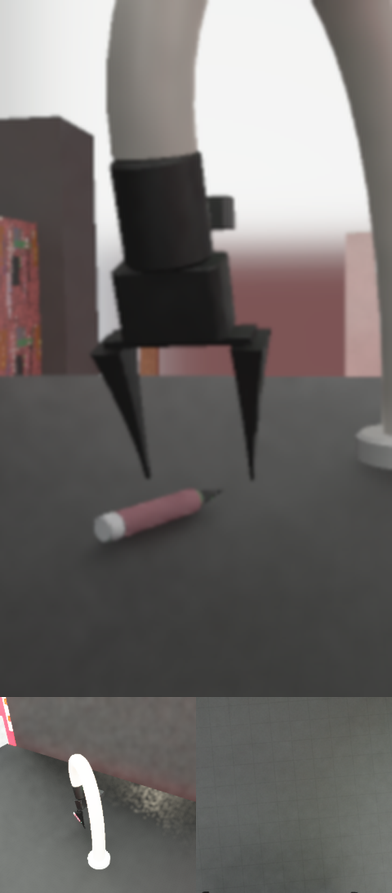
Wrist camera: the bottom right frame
Query: What's the camera's distance to pixel (213, 739)?
Result: ~17 cm.
Query: What's the camera's distance to pixel (257, 852)?
Result: ~17 cm.
Query: What's the camera's distance to pixel (390, 842)?
Result: ~18 cm.
